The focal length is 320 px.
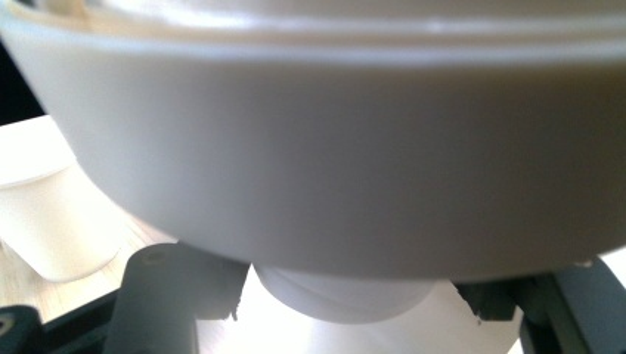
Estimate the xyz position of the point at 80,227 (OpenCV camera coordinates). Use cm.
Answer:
(-15.3, 3.4, 21.0)

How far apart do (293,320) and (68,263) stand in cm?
15.9

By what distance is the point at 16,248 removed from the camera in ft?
0.668

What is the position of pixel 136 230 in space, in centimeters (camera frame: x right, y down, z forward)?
(-14.4, 4.5, 26.2)

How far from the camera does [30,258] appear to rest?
0.209 metres

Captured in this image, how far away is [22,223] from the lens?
0.626 feet

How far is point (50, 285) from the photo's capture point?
219 mm

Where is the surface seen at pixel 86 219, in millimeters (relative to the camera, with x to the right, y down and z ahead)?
(-150, 28, 212)

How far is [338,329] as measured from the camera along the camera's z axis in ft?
0.614

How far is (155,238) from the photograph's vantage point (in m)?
0.255

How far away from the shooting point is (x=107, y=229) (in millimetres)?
230

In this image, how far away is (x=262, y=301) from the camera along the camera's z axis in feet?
0.694

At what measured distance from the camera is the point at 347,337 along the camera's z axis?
185 mm
